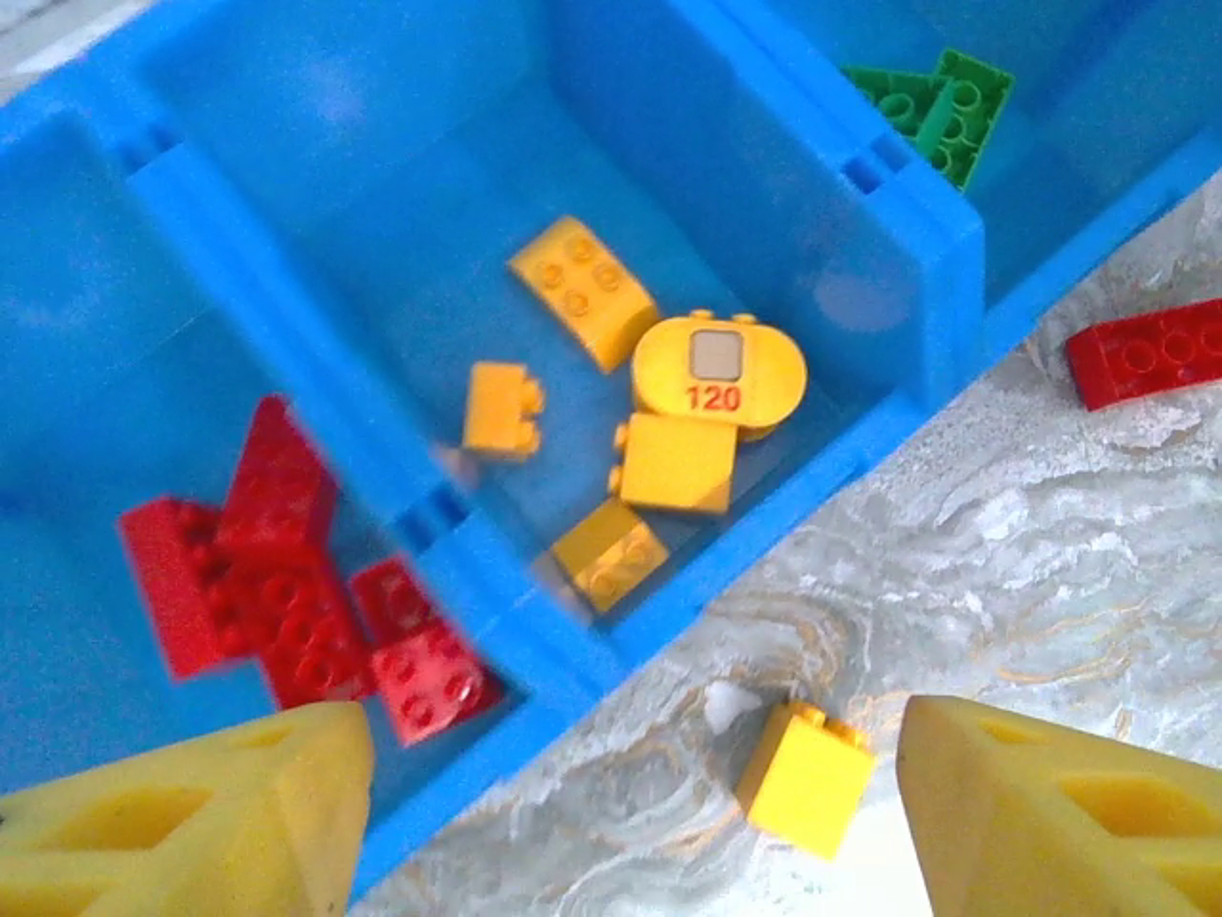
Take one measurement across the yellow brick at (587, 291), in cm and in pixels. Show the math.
Physical size ~ 3.2 cm
Opposite edges: (558, 318), (619, 263)
Size in pixels = sqrt((619 - 558)**2 + (318 - 263)**2) = 82 px
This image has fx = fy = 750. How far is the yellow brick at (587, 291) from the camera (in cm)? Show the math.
Depth = focal length * physical size / size in pixels = 750 * 3.2 / 82 = 29.3 cm
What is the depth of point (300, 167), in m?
0.281
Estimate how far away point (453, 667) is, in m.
0.245
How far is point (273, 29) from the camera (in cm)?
23.0
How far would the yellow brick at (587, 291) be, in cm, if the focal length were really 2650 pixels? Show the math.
Depth = focal length * physical size / size in pixels = 2650 * 3.2 / 82 = 103.4 cm
